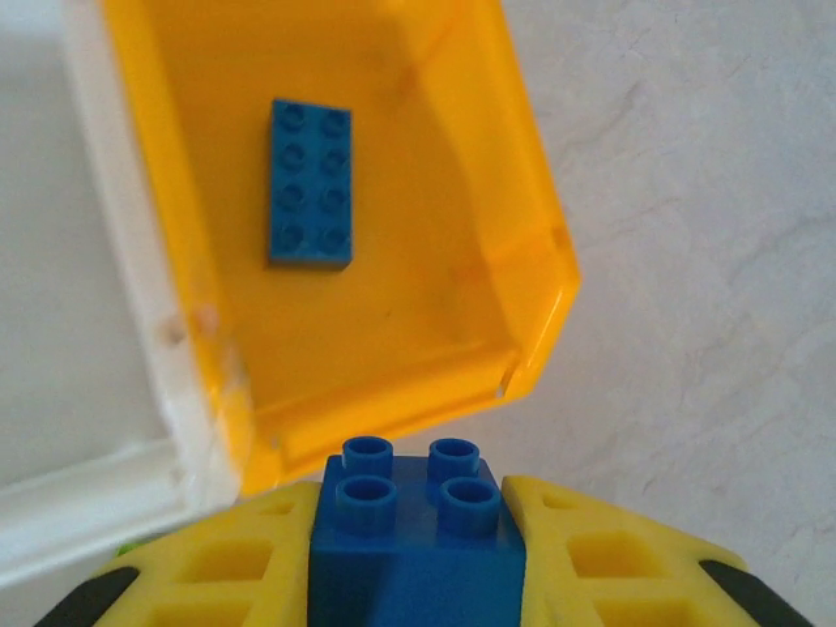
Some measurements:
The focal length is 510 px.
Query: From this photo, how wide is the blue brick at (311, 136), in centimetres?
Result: 3.0 centimetres
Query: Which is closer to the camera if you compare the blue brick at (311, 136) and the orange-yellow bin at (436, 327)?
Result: the blue brick
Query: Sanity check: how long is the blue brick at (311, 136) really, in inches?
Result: 2.5 inches
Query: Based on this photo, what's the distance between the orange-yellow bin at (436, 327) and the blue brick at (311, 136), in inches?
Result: 3.8 inches
